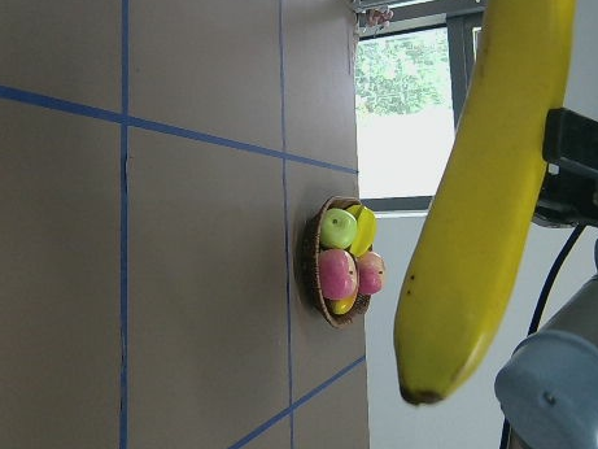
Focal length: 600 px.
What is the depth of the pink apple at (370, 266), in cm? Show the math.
Real span: about 8.0 cm
Edge pixels: (370, 251), (370, 293)
Span in pixels = 293 - 251 = 42 px
Depth = focal length * real span / span in pixels = 600 * 8.0 / 42 = 114.3 cm
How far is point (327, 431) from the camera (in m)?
1.072
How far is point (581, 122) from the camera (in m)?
0.203
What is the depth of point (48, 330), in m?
0.516
